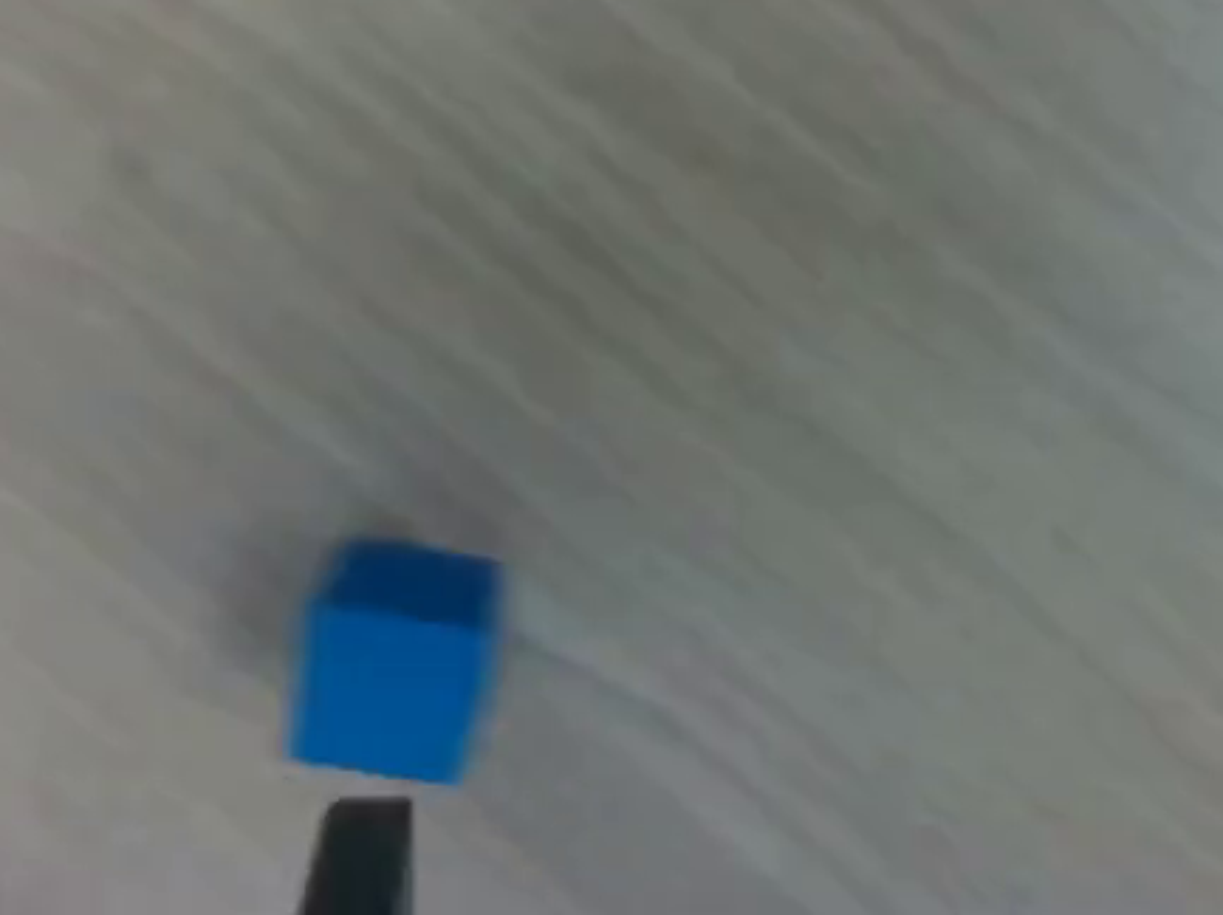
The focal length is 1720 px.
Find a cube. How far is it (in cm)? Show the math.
Position in the image: (399, 625)
Opposite edges: (377, 771), (415, 545)
Size in the image = sqrt((415 - 377)^2 + (771 - 545)^2) = 229 px
Actual size: about 3.4 cm
Depth = focal length * actual size / size in the image = 1720 * 3.4 / 229 = 25.5 cm
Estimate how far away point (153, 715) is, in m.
0.281
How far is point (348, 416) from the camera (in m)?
0.267
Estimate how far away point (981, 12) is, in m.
0.246
